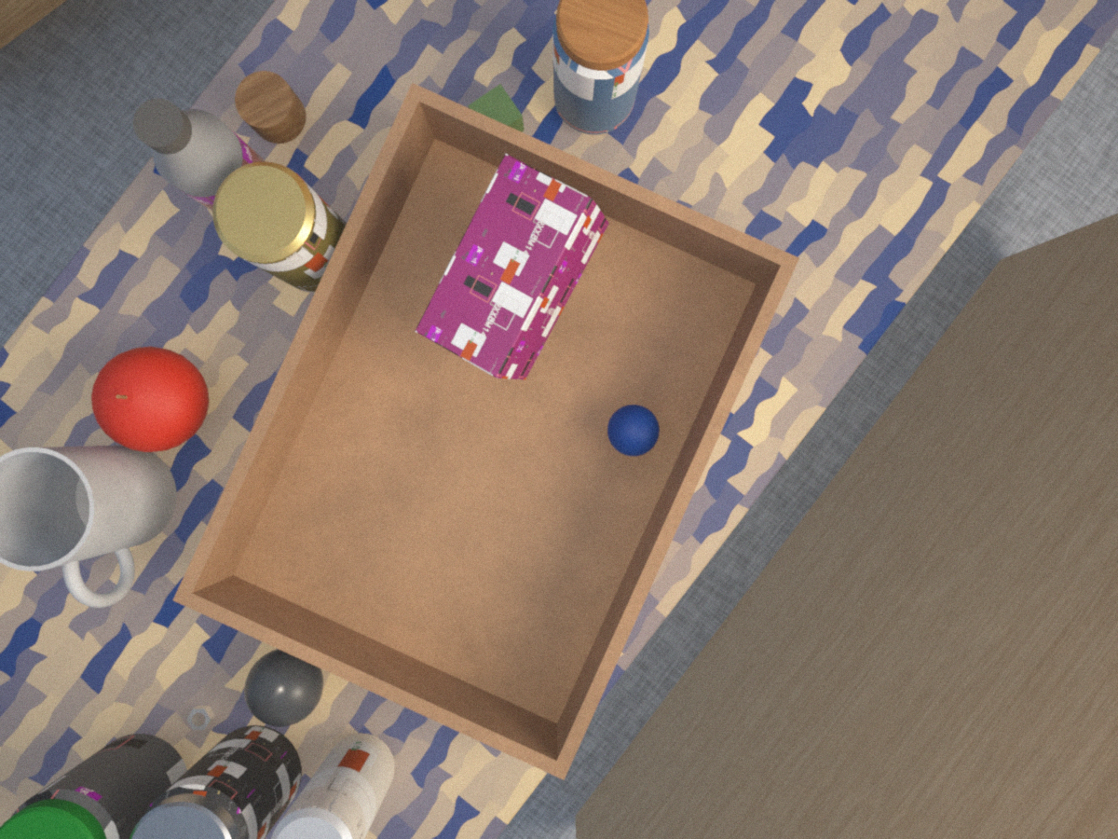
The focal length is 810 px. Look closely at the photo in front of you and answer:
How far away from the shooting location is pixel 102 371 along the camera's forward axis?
58.1cm

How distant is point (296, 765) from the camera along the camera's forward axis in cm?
62.1

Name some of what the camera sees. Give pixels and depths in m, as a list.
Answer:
- can (342,792): 0.534 m
- ball (282,689): 0.583 m

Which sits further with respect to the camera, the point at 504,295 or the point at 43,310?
the point at 43,310

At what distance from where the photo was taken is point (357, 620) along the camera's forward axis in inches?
25.01

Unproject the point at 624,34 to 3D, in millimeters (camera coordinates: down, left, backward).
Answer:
(-247, -42, -520)

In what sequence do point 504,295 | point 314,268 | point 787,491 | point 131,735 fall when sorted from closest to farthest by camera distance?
point 504,295 → point 314,268 → point 131,735 → point 787,491

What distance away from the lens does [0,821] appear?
636mm

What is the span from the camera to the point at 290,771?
607 mm

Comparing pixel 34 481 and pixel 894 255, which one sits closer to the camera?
pixel 34 481

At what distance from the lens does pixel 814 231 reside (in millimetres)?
644

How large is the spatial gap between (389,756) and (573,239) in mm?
416

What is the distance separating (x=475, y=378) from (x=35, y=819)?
0.410 meters

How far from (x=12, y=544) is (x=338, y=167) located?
0.359 m

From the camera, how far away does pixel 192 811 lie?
19.84 inches

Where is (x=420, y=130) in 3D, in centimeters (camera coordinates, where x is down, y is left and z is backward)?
(-21.5, 10.3, -60.0)

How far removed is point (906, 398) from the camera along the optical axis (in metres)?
1.502

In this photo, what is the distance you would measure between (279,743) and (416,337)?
329 millimetres
